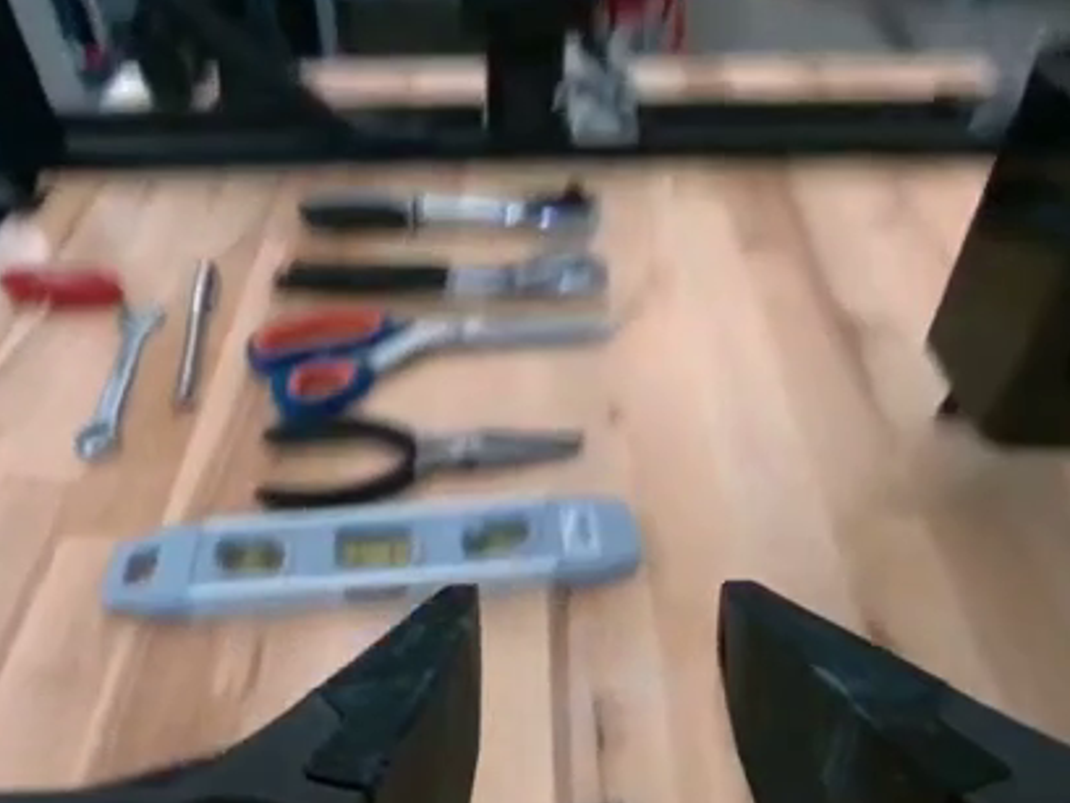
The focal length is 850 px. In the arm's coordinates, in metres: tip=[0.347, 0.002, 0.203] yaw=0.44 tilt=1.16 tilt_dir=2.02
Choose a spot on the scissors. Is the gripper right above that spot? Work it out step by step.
Scissors: at (325, 351)
Spot straight below the gripper: below the picture
Offset right in the picture ≈ -0.123 m
Offset up in the picture ≈ 0.309 m
Picture right, in the arm's axes = (cos(yaw), sin(yaw)) = (cos(0.44), sin(0.44)) = (0.905, 0.426)
Picture up, in the arm's axes = (-sin(yaw), cos(yaw)) = (-0.426, 0.905)
Move = offset right * picture right + offset up * picture up = -0.123 * (0.905, 0.426) + 0.309 * (-0.426, 0.905) = (-0.243, 0.227) m
New position = tip + move = (0.347, 0.002) + (-0.243, 0.227) = (0.104, 0.229) m
Length of the move = sqrt((-0.243)^2 + 0.227^2) = 0.333 m
Lined up (within 0.02 m)? 0.333 >= 0.02, so no
